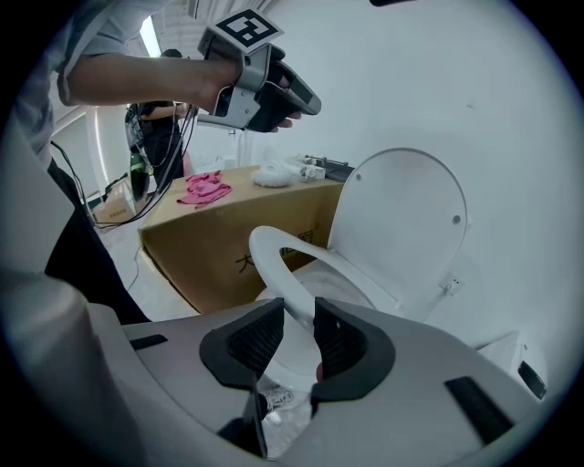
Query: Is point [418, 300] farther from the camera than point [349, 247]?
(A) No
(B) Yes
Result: A
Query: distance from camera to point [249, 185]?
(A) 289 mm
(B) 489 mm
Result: B
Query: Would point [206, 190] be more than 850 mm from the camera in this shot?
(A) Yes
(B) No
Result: B
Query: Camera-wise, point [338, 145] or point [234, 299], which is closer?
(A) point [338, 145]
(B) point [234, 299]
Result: B
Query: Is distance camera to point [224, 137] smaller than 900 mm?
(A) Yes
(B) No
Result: B
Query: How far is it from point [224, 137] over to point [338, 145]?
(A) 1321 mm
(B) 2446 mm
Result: B
